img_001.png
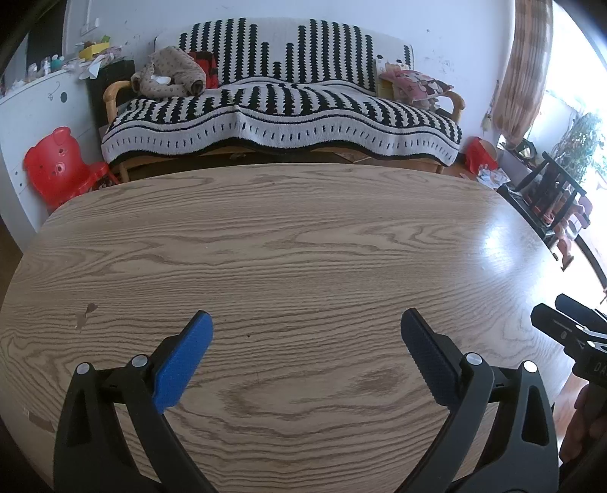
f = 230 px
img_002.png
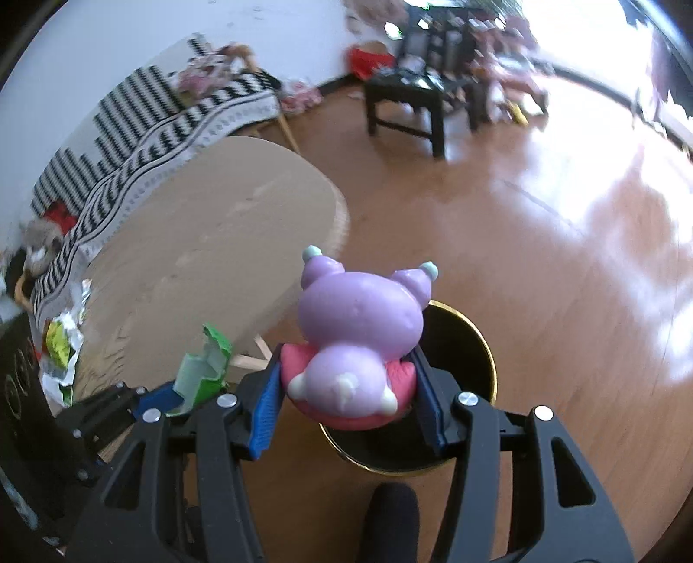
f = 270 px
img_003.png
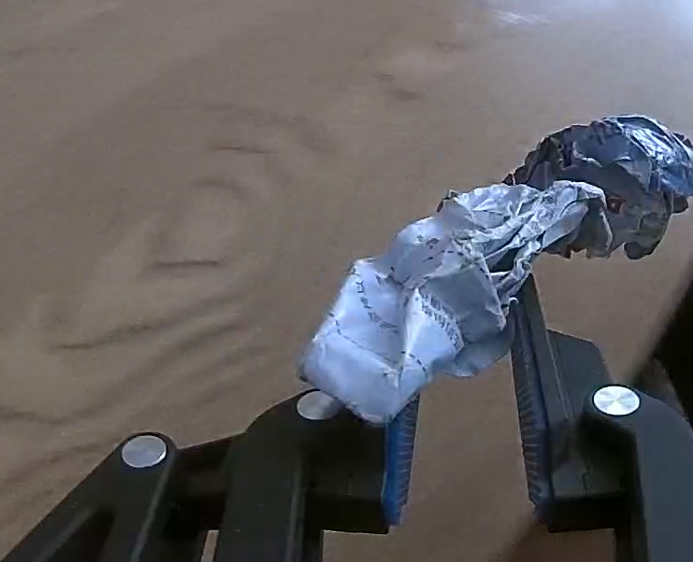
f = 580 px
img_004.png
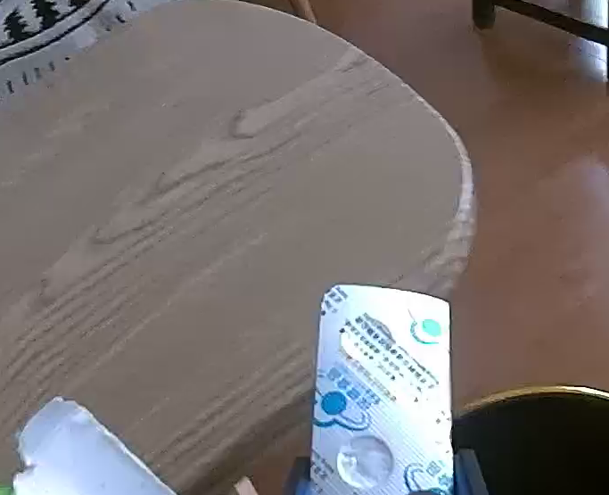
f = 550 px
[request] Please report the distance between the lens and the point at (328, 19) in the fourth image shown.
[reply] Roughly 141.4 centimetres.
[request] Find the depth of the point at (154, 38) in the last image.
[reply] Roughly 45.4 centimetres from the viewpoint.
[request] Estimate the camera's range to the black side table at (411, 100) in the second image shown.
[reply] I'd estimate 82.0 centimetres.
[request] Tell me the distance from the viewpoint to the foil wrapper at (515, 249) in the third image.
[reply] I'd estimate 10.4 centimetres.
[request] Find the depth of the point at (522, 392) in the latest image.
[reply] I'd say 32.1 centimetres.
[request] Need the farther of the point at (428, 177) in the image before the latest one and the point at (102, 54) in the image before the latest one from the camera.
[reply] The point at (102, 54) in the image before the latest one is further.
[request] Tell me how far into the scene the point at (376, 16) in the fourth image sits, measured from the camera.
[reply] Depth: 133.1 centimetres.
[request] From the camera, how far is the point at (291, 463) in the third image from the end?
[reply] 51.1 centimetres, roughly.
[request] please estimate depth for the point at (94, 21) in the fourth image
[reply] I'd estimate 90.8 centimetres.
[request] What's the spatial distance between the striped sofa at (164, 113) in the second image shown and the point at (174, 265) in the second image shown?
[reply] 135.1 centimetres
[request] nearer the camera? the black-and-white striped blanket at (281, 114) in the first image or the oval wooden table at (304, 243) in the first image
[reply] That's the oval wooden table.
